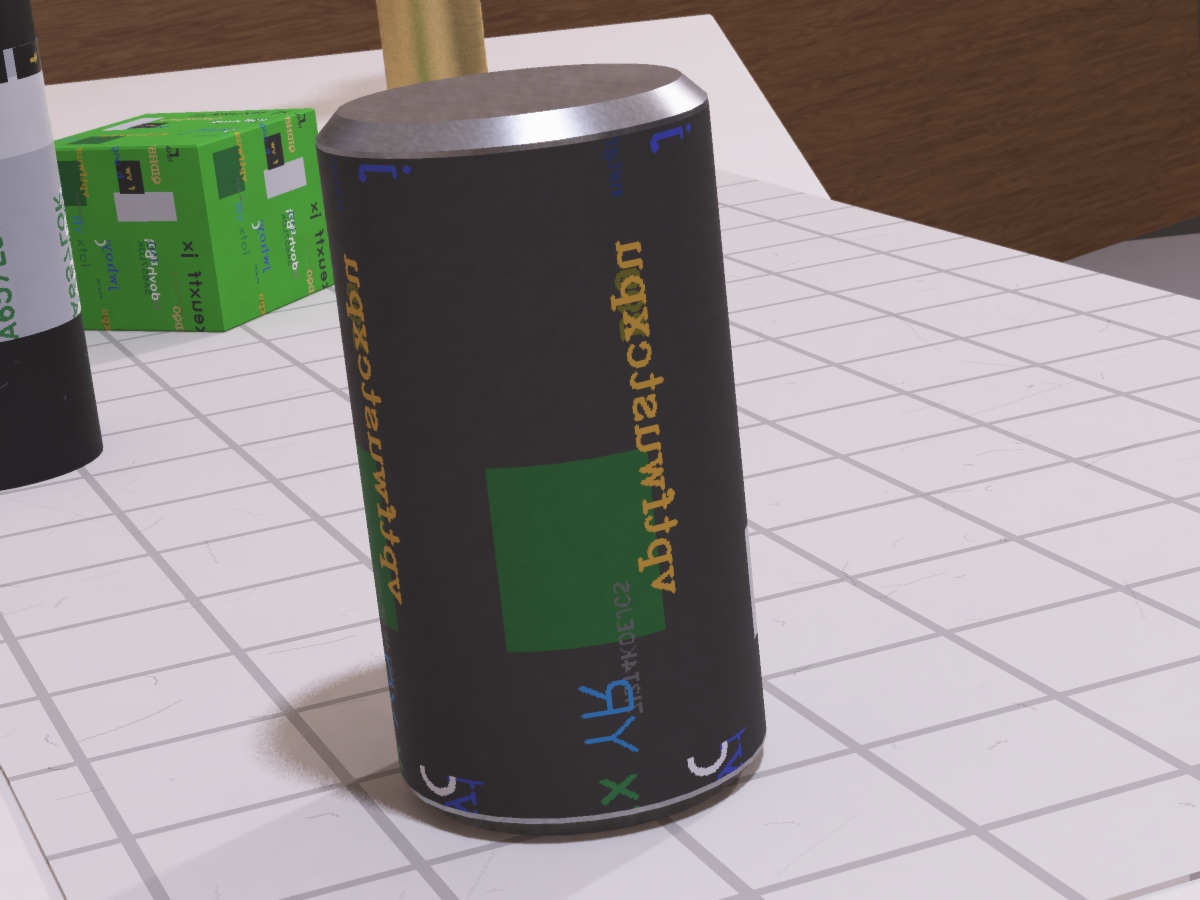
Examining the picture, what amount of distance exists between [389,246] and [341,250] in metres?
0.01

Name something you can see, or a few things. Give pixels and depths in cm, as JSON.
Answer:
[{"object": "box", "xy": [194, 218], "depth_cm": 82.8}]

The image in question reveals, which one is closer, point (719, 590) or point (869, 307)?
point (719, 590)

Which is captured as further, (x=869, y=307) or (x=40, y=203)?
(x=869, y=307)

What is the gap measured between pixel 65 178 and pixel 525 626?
48.4 centimetres

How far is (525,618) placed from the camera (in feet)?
1.34

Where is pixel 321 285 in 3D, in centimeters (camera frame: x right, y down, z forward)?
(-9.8, -5.8, 88.6)

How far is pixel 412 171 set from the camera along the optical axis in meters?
0.39

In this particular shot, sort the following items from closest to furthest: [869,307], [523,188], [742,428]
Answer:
[523,188], [742,428], [869,307]

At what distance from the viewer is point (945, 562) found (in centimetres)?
53.8

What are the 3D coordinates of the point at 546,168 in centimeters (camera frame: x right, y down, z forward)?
(-0.8, -4.4, 39.0)

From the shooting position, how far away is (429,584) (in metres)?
0.42

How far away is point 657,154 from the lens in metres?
0.40

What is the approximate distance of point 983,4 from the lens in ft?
15.89

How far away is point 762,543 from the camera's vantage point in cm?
56.4

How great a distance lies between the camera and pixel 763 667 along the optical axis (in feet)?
1.61

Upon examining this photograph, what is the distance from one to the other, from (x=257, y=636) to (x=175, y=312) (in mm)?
324

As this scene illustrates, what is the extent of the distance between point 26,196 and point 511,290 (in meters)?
0.31
